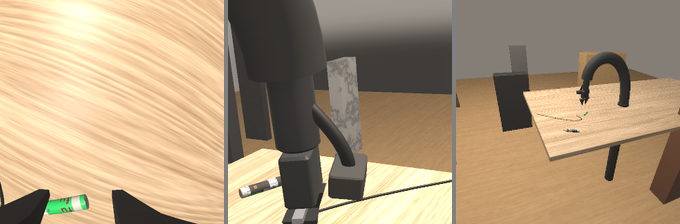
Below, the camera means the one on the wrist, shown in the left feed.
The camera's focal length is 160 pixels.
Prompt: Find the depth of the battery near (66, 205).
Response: 11.2 cm.

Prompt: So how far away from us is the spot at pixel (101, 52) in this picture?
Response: 12.1 cm.

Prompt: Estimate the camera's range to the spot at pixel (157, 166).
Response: 12.9 cm.

